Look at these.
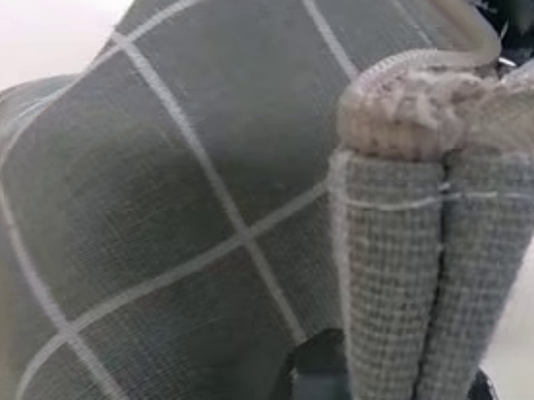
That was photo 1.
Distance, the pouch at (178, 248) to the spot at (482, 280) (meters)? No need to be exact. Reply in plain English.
Approximately 0.08 meters.
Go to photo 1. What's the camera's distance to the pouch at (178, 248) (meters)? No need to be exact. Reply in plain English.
About 0.13 meters.
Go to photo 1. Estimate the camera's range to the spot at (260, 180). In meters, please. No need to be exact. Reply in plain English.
Estimated at 0.14 meters.
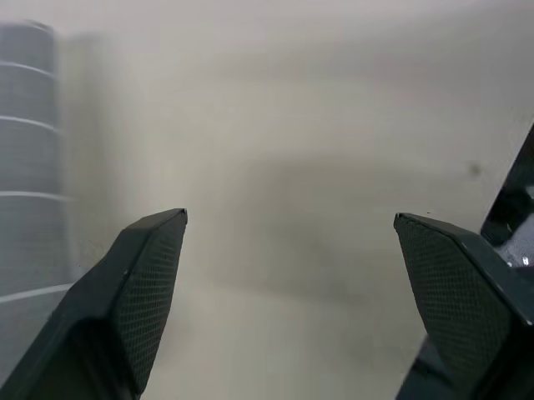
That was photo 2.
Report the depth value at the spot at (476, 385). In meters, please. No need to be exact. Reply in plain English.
Depth: 0.06 meters.
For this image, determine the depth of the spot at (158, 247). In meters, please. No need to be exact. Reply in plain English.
0.08 meters.
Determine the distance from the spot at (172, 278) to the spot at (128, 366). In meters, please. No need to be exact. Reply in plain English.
roughly 0.03 meters
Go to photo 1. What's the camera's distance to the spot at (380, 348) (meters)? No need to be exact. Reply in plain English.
Roughly 0.06 meters from the viewpoint.
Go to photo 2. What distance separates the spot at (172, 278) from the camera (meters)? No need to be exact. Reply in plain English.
Depth: 0.09 meters.
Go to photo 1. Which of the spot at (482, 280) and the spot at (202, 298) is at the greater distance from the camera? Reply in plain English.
I think the spot at (202, 298).
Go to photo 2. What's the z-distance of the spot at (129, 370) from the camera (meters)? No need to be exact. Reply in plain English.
About 0.06 meters from the camera.
